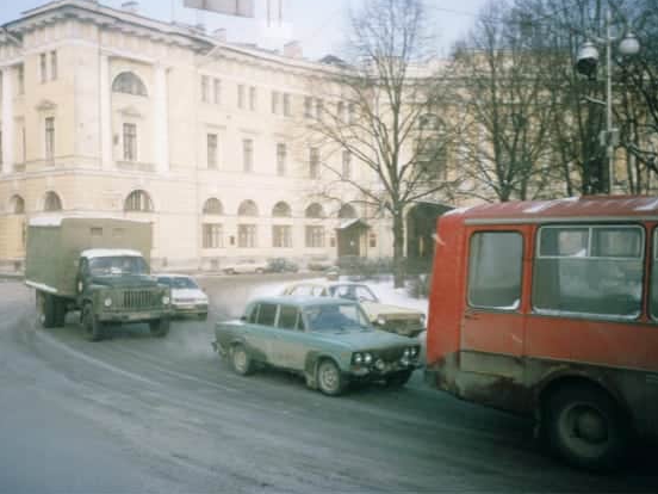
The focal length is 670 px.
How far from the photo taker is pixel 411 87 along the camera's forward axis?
28.5 m

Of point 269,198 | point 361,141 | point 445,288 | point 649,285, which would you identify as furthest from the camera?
point 269,198

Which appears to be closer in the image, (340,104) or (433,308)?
(433,308)

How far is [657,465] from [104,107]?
145 feet

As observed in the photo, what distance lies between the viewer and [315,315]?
11235 millimetres

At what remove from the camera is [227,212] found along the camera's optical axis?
4839cm

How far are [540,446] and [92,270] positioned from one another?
43.9 feet

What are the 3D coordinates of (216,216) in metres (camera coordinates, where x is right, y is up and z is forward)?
(-8.18, 2.21, 48.41)

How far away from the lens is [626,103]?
21502 mm

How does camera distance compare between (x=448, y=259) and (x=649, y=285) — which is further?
(x=448, y=259)

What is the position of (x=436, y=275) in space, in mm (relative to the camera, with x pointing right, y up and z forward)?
(1350, -351, 8375)

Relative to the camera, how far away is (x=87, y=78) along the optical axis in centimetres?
4369

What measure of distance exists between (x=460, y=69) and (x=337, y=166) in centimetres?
989

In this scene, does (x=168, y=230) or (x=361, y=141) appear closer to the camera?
(x=361, y=141)

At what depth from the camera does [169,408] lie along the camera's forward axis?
9309 mm

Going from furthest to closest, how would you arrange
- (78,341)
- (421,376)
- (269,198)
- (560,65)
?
(269,198) → (560,65) → (78,341) → (421,376)

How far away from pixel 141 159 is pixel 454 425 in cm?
4248

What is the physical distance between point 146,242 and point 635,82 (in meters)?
16.0

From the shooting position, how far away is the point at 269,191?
44985mm

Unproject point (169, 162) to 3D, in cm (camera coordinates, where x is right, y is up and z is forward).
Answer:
(-1144, 604, 4790)

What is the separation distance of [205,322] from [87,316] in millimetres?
5339

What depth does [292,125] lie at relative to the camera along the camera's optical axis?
3419 cm

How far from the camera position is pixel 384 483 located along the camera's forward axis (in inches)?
245
